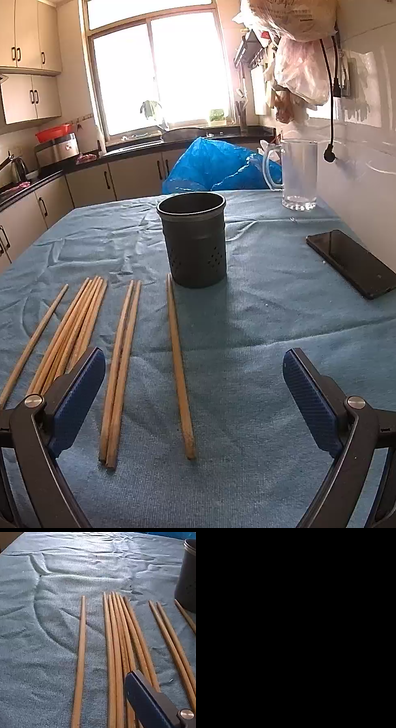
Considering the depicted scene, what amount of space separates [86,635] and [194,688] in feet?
0.49

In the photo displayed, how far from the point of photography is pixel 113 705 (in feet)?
0.60

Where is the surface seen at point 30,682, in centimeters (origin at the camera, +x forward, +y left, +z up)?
(19.4, 6.8, -5.6)

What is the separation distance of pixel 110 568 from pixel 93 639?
201 mm

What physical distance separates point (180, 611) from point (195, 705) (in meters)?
0.17

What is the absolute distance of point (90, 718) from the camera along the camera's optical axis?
0.17 meters

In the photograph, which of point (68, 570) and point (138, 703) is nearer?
point (138, 703)

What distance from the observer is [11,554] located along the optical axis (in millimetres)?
419

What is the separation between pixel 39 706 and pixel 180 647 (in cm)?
18.5

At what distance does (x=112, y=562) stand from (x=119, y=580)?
7.8 centimetres

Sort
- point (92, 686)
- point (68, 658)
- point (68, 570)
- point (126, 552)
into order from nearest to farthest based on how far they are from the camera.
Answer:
point (92, 686)
point (68, 658)
point (68, 570)
point (126, 552)

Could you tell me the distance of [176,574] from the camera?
399mm

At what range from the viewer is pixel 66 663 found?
21.8 cm

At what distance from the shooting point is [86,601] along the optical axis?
304mm

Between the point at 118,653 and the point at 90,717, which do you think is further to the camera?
the point at 118,653

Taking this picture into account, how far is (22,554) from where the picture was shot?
0.42 meters

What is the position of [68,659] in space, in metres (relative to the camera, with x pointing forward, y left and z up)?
(0.223, 0.032, -0.033)

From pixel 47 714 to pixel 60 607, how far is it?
163mm

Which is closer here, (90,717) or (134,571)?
(90,717)

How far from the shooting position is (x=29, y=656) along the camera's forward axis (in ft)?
0.72

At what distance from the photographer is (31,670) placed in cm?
20.6

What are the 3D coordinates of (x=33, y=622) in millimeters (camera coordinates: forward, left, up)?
(259, 87, 9)

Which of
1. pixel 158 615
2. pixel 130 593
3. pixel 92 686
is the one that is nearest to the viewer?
pixel 92 686
